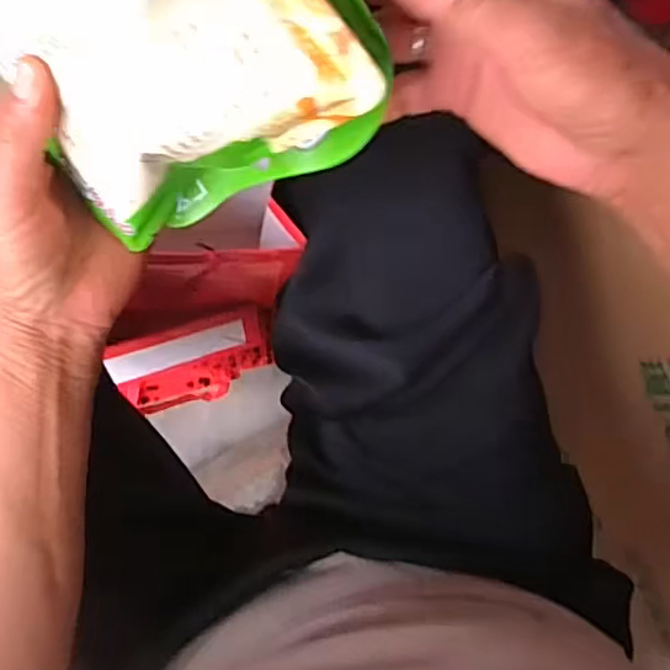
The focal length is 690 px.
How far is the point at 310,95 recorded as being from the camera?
0.212m

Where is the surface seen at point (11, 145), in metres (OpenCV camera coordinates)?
(-0.122, -0.070, 0.242)

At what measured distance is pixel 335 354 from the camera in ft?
1.308

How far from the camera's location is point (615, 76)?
0.239 metres

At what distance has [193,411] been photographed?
2.659 ft

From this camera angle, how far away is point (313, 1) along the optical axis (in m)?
0.206

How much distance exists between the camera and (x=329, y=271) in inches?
15.11

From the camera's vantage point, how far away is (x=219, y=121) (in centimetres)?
22.1

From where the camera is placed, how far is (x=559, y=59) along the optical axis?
0.775ft

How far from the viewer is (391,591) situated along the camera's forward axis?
1.164ft

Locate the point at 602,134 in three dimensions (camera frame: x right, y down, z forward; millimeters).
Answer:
(92, -72, 258)
